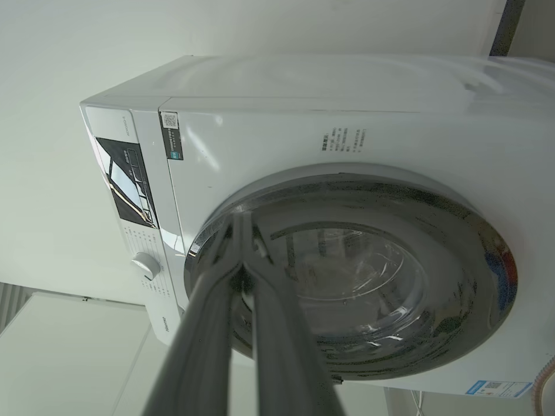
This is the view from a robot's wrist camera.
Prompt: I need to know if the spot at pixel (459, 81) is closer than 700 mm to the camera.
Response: Yes.

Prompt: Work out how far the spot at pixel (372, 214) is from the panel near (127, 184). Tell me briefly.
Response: Just about 348 mm.

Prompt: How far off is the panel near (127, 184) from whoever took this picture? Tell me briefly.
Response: Maybe 420 mm.

